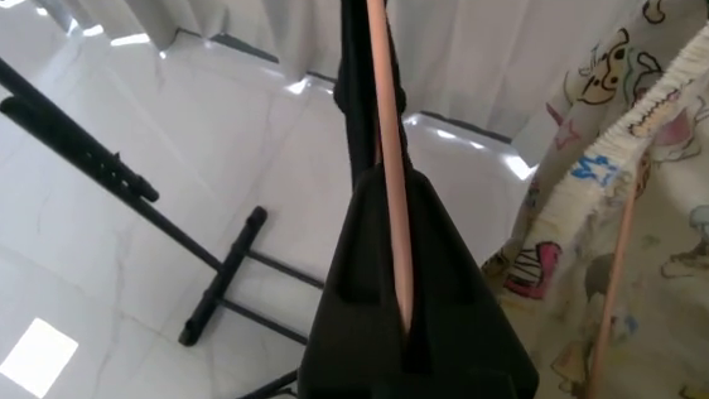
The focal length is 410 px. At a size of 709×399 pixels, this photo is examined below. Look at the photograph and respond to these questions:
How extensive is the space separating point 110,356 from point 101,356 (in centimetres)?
2.3

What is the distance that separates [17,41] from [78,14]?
0.28 m

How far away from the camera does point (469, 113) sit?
4.008 ft

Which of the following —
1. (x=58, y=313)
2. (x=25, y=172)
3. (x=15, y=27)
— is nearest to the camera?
(x=58, y=313)

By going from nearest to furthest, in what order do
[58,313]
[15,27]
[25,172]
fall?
[58,313]
[25,172]
[15,27]

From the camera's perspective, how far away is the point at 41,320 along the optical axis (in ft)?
3.59

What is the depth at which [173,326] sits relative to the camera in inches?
42.52

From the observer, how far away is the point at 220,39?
56.90 inches

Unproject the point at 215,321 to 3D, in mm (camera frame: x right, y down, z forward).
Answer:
(-366, 321, 1082)

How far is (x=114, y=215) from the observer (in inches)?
47.79

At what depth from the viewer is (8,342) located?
3.511 feet

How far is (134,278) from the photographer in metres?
1.14

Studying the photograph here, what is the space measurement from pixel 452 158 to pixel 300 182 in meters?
0.46

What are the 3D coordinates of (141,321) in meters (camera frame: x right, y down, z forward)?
(-0.564, 0.324, 1.088)

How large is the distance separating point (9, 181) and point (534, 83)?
1.59 meters

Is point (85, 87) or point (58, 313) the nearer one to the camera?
point (58, 313)

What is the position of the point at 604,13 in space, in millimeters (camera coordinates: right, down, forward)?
(503, -374, 799)

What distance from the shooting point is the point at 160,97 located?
4.535ft

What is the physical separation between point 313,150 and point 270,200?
0.20 meters

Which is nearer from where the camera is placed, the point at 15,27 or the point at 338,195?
the point at 338,195

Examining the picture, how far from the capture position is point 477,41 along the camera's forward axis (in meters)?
1.02

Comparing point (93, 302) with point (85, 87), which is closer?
point (93, 302)

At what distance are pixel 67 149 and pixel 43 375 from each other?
816 millimetres
